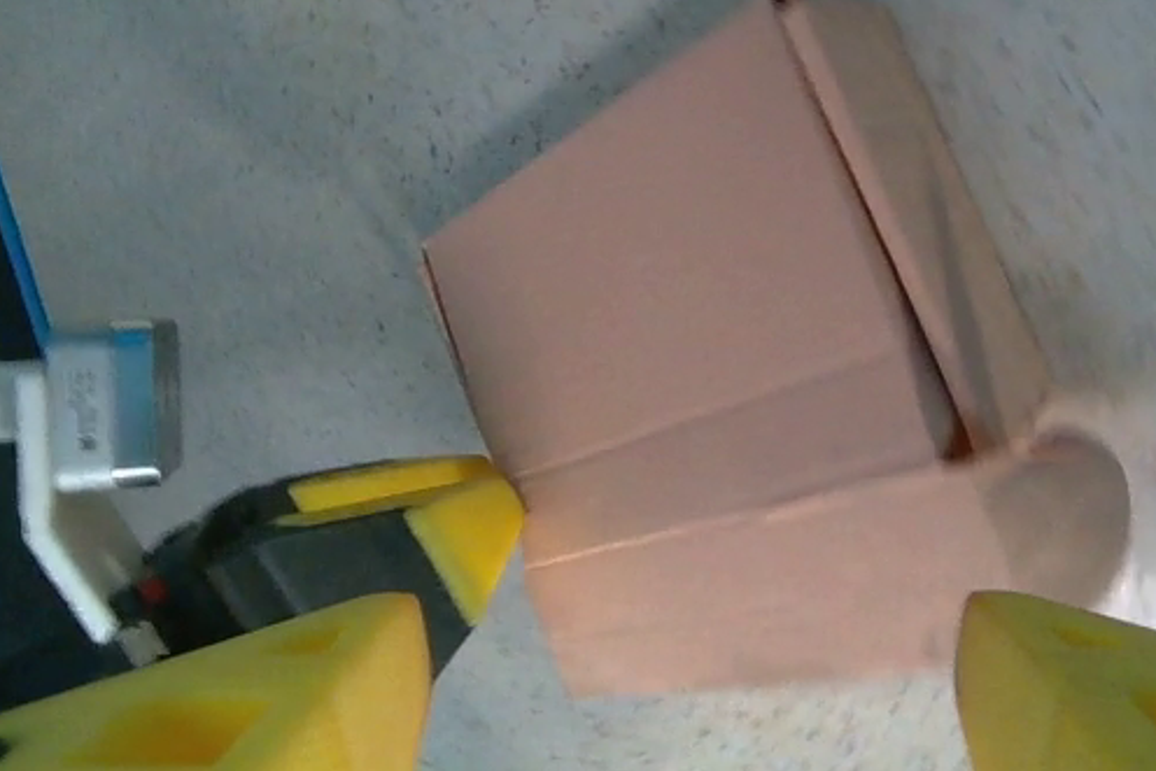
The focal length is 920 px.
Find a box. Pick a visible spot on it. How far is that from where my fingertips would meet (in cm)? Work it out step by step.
Where the fingertips would meet: pixel (690, 639), depth ≈ 9.3 cm
Box: pixel (698, 362), depth ≈ 20.9 cm
Ahead = object depth - fingertip depth = 20.9 - 9.3 = 11.6 cm
Right of the fingertips ≈ 0.3 cm
Down from the fingertips ≈ -2.1 cm
Distance = √(ahead² + right² + down²) = √(11.6² + 0.3² + (-2.1)²) = 11.8 cm
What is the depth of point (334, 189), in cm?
37.2
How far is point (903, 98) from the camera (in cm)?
20.1
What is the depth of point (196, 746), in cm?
7.2
